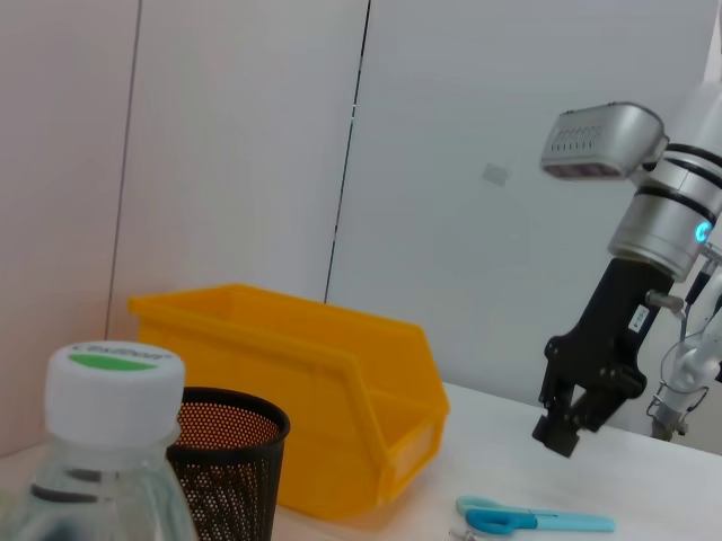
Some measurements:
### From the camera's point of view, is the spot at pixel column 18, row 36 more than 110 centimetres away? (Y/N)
N.

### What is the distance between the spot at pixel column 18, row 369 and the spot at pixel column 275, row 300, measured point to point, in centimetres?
20.6 centimetres.

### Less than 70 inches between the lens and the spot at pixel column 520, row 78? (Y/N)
Y.

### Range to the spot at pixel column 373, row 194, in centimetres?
89.6 centimetres.

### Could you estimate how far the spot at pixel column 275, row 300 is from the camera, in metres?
0.599 metres.

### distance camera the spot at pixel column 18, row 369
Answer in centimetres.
48.8 centimetres.

